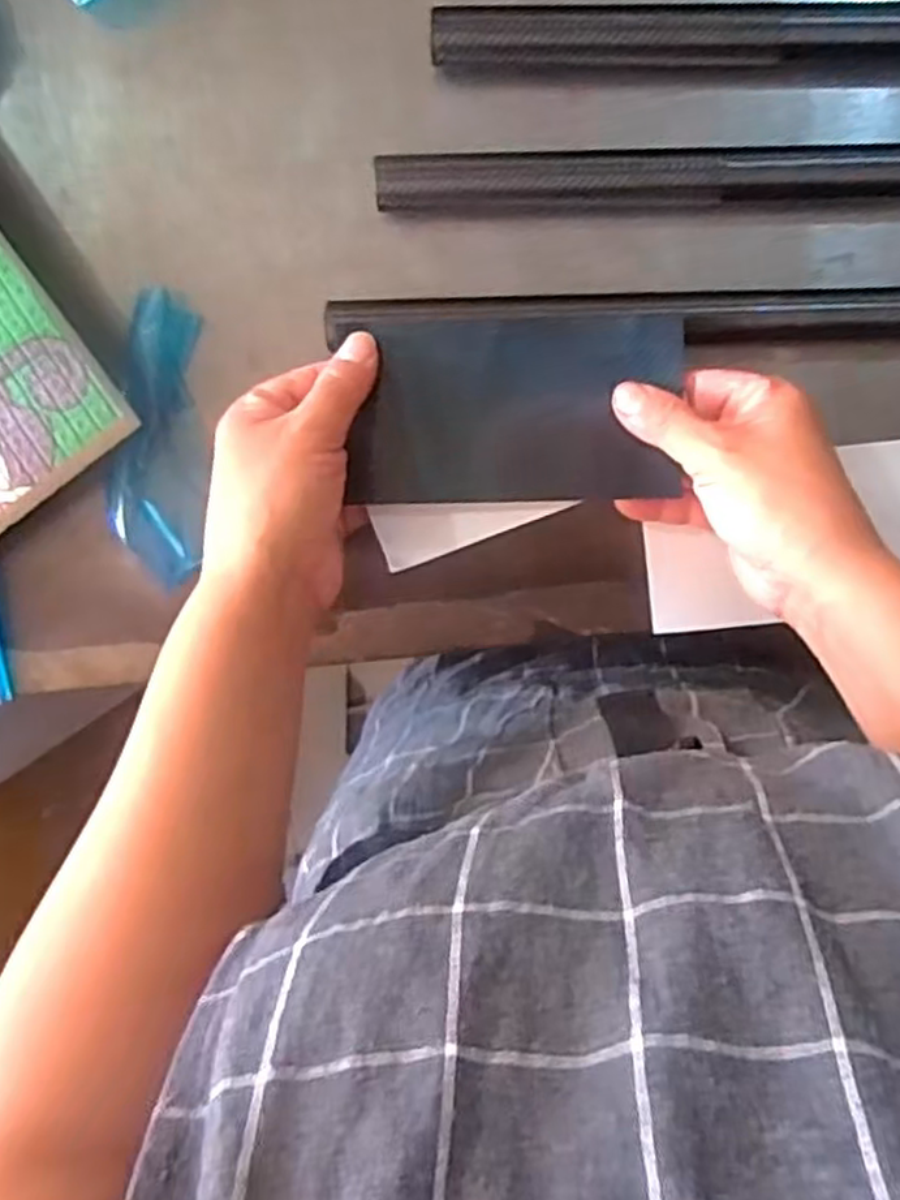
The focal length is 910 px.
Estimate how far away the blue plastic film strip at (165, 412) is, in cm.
42.6
